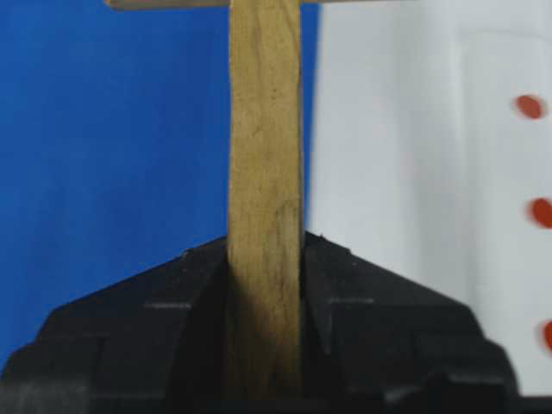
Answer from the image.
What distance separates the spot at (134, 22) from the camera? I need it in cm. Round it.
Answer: 33
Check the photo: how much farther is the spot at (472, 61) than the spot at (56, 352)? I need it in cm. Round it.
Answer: 24
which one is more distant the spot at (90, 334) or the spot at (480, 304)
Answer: spot at (480, 304)
